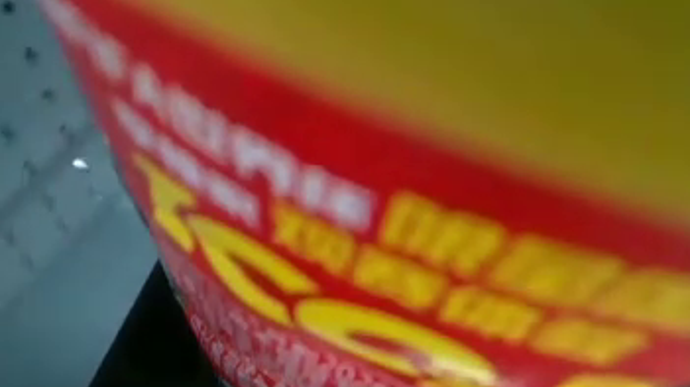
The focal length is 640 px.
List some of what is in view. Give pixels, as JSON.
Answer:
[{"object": "chip can", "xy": [466, 146]}]

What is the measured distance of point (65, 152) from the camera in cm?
29.6

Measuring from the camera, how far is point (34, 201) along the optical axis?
290 mm

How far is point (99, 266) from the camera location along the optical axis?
32.8 cm

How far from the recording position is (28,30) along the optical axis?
24.5 centimetres

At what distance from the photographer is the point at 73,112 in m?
0.290

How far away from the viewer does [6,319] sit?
0.308 metres

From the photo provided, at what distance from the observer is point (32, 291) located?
31.7 centimetres

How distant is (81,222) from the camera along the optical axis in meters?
0.332
